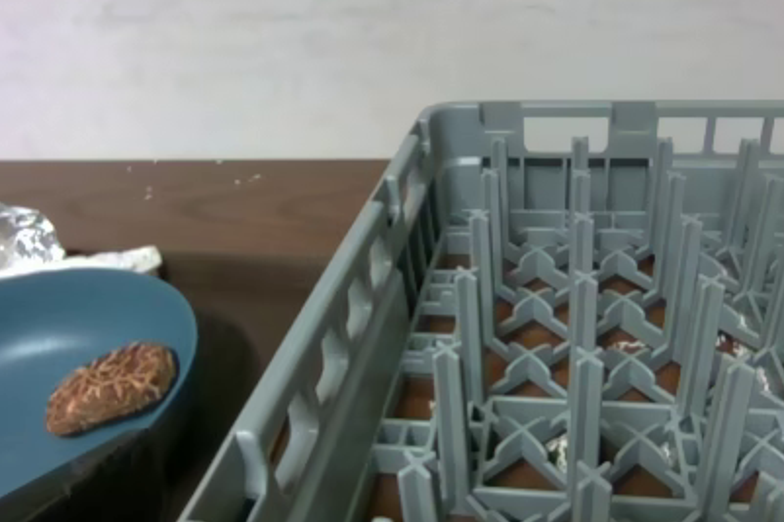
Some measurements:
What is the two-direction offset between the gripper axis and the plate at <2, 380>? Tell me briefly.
The gripper should go 27.4 centimeters left and 14.3 centimeters down.
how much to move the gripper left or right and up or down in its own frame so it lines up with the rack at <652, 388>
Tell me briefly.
Move the gripper 8.3 centimeters right and 12.6 centimeters down.
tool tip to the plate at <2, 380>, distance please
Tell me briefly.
Distance is 37.8 centimeters.
